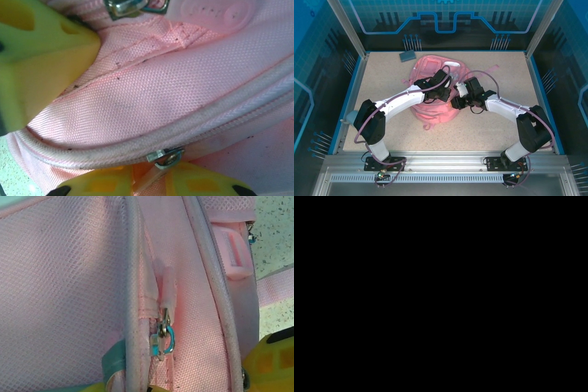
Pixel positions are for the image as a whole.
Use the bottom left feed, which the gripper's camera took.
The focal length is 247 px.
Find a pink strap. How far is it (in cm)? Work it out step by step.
Location: (280, 286)
Opposite edges: (276, 272), (285, 298)
Size in pixels = √((285 − 276)² + (298 − 272)²) = 28 px
True size ≈ 2.6 cm
Depth = focal length × true size / size in pixels = 247 × 2.6 / 28 = 22.9 cm
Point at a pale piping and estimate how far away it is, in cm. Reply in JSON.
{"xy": [133, 271], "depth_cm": 9.4}
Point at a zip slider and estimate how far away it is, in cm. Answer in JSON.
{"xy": [164, 337], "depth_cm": 10.0}
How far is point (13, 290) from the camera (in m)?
0.121
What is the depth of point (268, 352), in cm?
11.8
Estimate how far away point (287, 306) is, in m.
0.231
